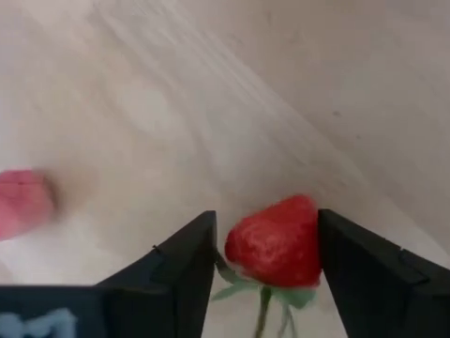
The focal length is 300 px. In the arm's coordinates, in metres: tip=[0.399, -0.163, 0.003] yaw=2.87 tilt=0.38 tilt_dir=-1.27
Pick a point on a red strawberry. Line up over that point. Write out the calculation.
Red strawberry: pixel (274, 246)
Spot straight below the gripper: (266, 222)
Gap right in the picture ~ 0.004 m
Gap up in the picture ~ -0.004 m
Picture right, in the arm's axes = (cos(yaw), sin(yaw)) = (cos(2.87), sin(2.87)) = (-0.963, 0.268)
Picture up, in the arm's axes = (-sin(yaw), cos(yaw)) = (-0.268, -0.963)
Move = gap right * picture right + gap up * picture up = 0.004 * (-0.963, 0.268) + (-0.004) * (-0.268, -0.963) = (-0.003, 0.005) m
New position = tip + move = (0.399, -0.163) + (-0.003, 0.005) = (0.396, -0.158) m
Distance to move = sqrt((-0.003)**2 + 0.005**2) = 0.006 m
Lined up already (within 0.02 m)? 0.006 < 0.02, so yes
